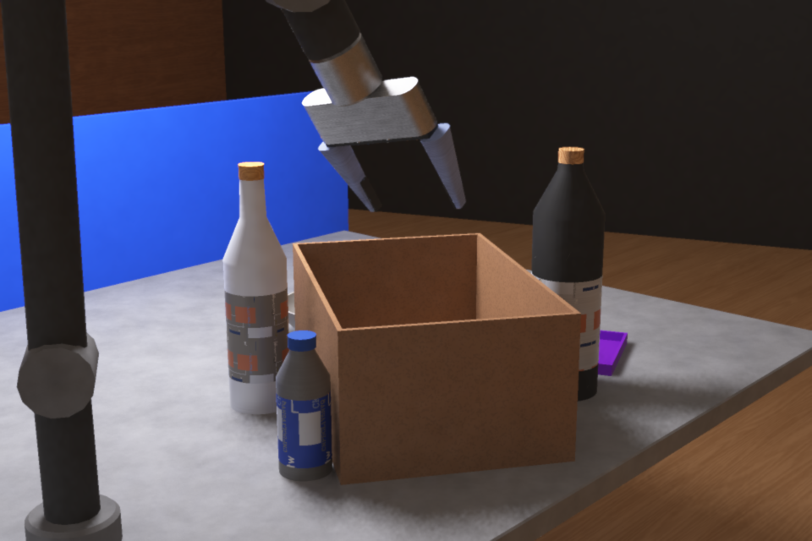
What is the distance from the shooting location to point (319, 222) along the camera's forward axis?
222.3cm

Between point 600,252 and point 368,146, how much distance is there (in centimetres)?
398.8

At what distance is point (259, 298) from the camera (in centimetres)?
129.1

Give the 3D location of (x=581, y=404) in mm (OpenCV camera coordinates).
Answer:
(218, 166, 1356)

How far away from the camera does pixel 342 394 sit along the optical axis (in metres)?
1.118

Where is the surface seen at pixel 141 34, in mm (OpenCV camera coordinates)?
(-1170, -1047, 4835)

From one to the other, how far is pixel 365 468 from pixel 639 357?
0.531m

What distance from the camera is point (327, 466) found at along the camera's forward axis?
45.83 inches

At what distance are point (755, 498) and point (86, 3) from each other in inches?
131.83

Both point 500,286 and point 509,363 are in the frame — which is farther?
point 500,286

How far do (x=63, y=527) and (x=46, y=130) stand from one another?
358 mm

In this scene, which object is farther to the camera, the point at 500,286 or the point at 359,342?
the point at 500,286

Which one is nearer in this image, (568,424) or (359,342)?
(359,342)

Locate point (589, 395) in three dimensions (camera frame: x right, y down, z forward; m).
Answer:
(0.231, 0.157, 1.374)

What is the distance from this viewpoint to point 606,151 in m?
4.801

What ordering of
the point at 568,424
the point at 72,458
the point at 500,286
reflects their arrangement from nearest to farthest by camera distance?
the point at 72,458 < the point at 568,424 < the point at 500,286

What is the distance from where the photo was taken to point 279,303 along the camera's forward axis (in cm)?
130.7

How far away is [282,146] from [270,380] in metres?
0.880

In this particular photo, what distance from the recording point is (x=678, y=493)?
2.431 metres

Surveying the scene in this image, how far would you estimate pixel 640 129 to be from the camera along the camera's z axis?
4.718 metres

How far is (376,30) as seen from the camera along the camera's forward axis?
5096mm

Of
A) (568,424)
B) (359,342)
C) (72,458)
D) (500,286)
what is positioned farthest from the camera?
(500,286)

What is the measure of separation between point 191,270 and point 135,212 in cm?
15.3
